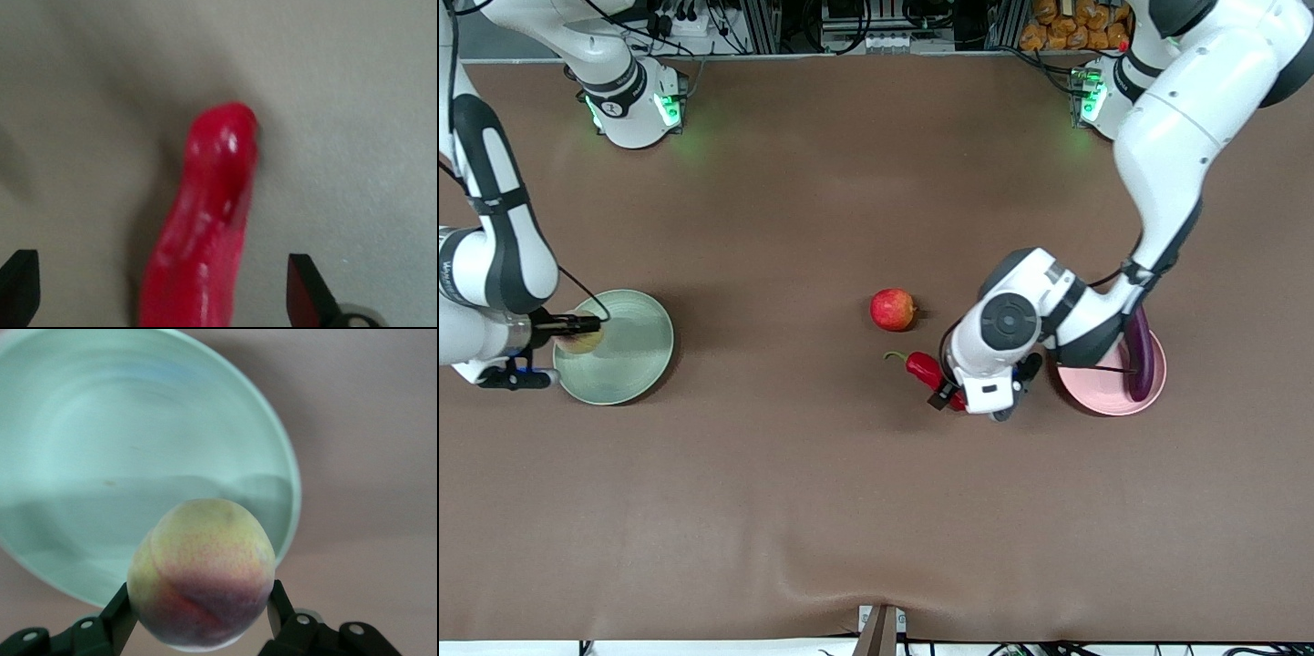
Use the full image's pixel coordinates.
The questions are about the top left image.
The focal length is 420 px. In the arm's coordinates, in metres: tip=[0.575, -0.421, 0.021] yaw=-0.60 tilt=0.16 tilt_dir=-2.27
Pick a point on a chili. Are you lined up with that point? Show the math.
Chili: pixel (203, 254)
Spot straight below the gripper: (163, 278)
Error right in the image ≈ 0.016 m
Error up in the image ≈ 0.014 m
Image right, in the arm's axes = (cos(yaw), sin(yaw)) = (cos(-0.60), sin(-0.60)) = (0.825, -0.565)
Image up, in the arm's axes = (-sin(yaw), cos(yaw)) = (0.565, 0.825)
Move = error right × image right + error up × image up = 0.016 × (0.825, -0.565) + 0.014 × (0.565, 0.825) = (0.021, 0.003) m
Goal = tip + move = (0.575, -0.421) + (0.021, 0.003) = (0.596, -0.418) m
Length of the move = √(0.021² + 0.003²) = 0.021 m
Lined up (within 0.02 m)? 0.021 ≥ 0.02, so no
